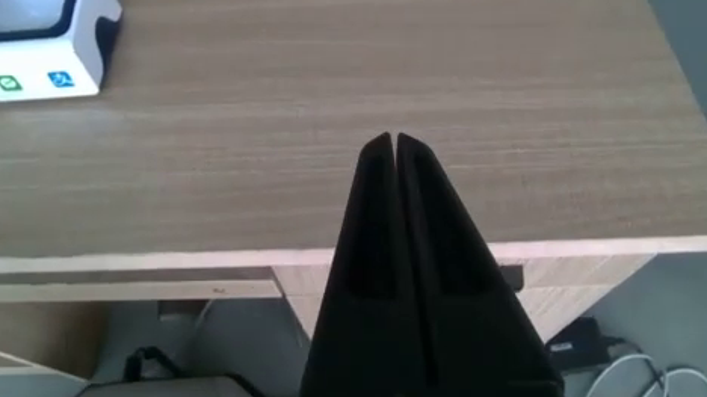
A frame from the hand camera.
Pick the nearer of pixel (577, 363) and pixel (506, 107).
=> pixel (506, 107)
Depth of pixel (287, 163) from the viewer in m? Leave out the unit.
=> 0.381
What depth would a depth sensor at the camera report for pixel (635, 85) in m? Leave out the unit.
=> 0.417
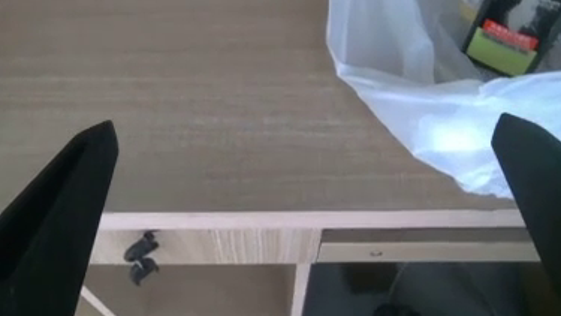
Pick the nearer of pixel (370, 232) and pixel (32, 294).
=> pixel (32, 294)
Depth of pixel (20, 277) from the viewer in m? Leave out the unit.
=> 0.080
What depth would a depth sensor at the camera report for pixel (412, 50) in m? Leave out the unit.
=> 0.405
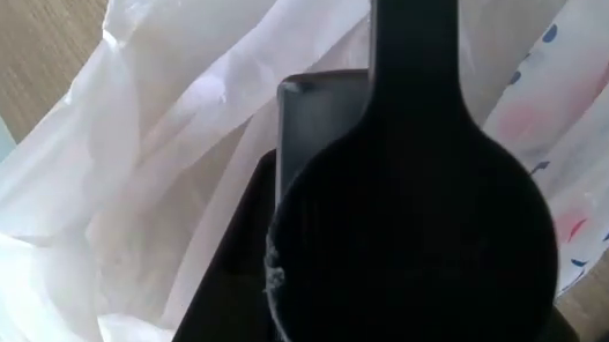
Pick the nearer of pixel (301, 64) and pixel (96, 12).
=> pixel (301, 64)
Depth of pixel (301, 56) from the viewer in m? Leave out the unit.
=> 0.192
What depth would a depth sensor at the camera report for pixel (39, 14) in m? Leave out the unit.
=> 0.270
